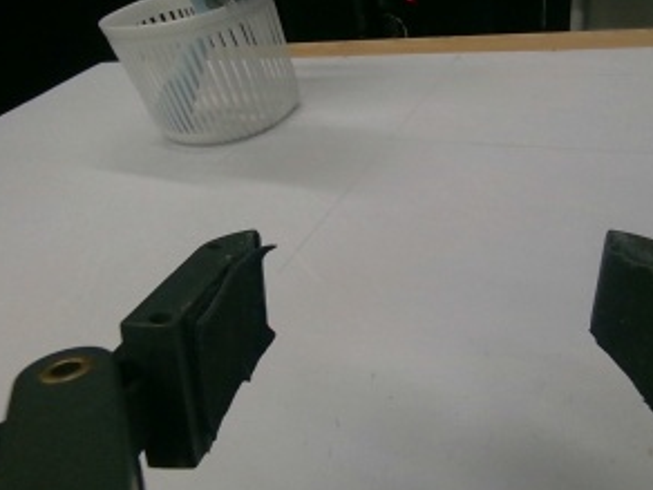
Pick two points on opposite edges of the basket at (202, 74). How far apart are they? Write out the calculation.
Physical span ≈ 11.6 cm
Edges: (130, 77), (285, 41)
Span in the image = √((285 - 130)² + (77 - 41)²) = 159 px
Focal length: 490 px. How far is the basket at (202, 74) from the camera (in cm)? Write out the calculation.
Depth = focal length × physical span / span in the image = 490 × 11.6 / 159 = 35.7 cm
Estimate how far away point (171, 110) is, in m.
0.36
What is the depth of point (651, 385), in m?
0.08
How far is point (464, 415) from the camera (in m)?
0.17
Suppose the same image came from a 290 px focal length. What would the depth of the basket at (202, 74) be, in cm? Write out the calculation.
Depth = focal length × physical span / span in the image = 290 × 11.6 / 159 = 21.2 cm
